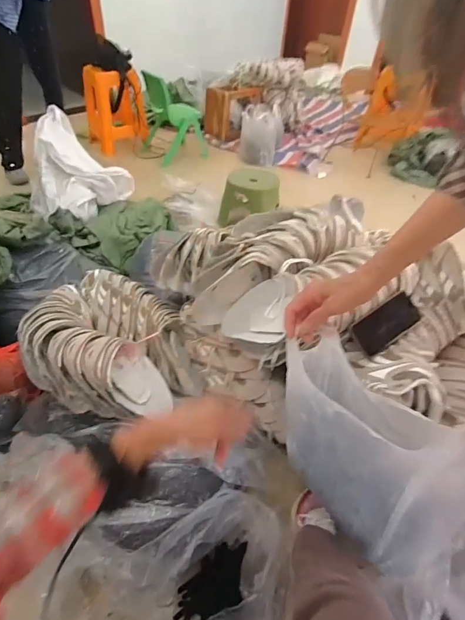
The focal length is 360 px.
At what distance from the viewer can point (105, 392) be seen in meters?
0.793

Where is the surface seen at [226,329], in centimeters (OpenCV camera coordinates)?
(-1.9, 5.0, 86.1)

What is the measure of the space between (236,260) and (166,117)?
2015mm

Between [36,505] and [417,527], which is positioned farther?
[417,527]

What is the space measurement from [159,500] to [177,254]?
677 millimetres

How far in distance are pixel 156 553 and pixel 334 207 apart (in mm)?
946

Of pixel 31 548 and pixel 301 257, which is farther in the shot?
pixel 301 257

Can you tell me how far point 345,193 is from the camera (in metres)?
2.544

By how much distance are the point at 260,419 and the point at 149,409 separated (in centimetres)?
27.9

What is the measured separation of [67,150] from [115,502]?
1760 mm

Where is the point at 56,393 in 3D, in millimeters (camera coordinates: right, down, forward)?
(-438, 209, 829)

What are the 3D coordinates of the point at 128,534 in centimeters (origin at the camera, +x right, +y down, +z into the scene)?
(-21.2, 45.5, 67.1)

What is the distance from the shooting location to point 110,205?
1.939 meters

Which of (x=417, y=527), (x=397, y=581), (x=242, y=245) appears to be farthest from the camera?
(x=242, y=245)

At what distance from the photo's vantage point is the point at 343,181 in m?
2.546

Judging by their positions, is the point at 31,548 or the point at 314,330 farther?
the point at 314,330

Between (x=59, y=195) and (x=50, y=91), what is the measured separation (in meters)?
0.968

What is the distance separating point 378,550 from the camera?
1.698 ft

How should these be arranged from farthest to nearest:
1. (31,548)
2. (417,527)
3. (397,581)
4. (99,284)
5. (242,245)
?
(99,284) → (242,245) → (397,581) → (417,527) → (31,548)

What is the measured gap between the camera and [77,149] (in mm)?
1846

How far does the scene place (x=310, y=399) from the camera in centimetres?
56.8

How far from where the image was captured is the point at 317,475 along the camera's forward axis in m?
0.627

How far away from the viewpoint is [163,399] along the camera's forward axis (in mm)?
876
